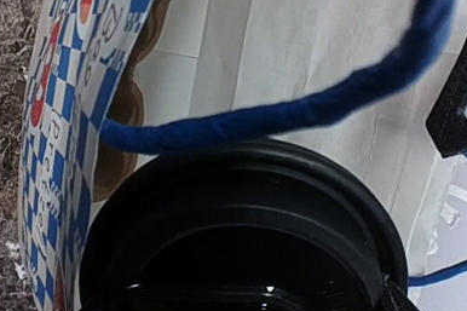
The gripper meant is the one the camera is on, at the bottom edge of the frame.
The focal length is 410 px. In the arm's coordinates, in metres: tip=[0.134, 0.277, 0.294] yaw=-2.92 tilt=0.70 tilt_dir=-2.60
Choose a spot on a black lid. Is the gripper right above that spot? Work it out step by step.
Black lid: at (243, 264)
Going straight down, the gripper lands at: (247, 305)
Error right in the picture ≈ -0.006 m
Error up in the picture ≈ 0.020 m
Picture right, in the arm's axes = (cos(yaw), sin(yaw)) = (cos(-2.92), sin(-2.92)) = (-0.976, -0.220)
Picture up, in the arm's axes = (-sin(yaw), cos(yaw)) = (0.220, -0.976)
Move = error right × picture right + error up × picture up = -0.006 × (-0.976, -0.220) + 0.020 × (0.220, -0.976) = (0.010, -0.018) m
Goal = tip + move = (0.134, 0.277) + (0.010, -0.018) = (0.144, 0.259) m
Distance to move = √(0.010² + (-0.018)²) = 0.021 m
Lined up (within 0.02 m)? 0.021 ≥ 0.02, so no
